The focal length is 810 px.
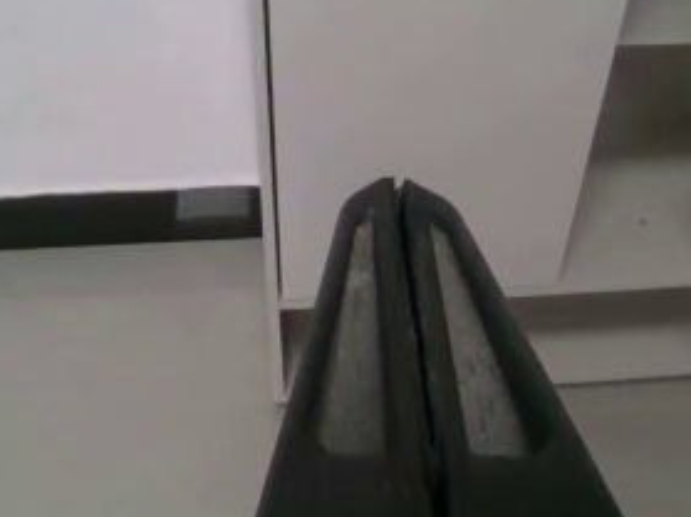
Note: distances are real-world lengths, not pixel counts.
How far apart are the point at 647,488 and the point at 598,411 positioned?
0.075 metres

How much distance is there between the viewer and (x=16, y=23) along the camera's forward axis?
639 millimetres

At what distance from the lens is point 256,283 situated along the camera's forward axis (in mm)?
755

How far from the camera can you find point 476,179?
524 mm

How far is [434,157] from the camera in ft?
1.670

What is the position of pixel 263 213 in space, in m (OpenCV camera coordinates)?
(-0.055, -0.030, 0.520)

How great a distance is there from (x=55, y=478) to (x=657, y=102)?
62.4 cm

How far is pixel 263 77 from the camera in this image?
0.454 metres

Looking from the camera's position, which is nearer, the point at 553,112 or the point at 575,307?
the point at 553,112

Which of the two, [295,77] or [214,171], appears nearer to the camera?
[295,77]

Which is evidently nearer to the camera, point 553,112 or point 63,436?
point 553,112

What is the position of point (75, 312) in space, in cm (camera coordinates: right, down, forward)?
(-24.8, 4.9, 72.0)

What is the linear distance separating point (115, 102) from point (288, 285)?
0.846 feet

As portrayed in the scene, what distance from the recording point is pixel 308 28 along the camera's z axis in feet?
1.438

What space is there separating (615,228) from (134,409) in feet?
1.382

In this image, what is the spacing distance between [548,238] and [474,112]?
0.416 feet

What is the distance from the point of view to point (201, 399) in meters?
0.664

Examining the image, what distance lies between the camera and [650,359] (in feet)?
2.355

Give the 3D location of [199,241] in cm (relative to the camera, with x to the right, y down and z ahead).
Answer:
(-14.7, -1.8, 78.5)

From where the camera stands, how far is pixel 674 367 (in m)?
0.714
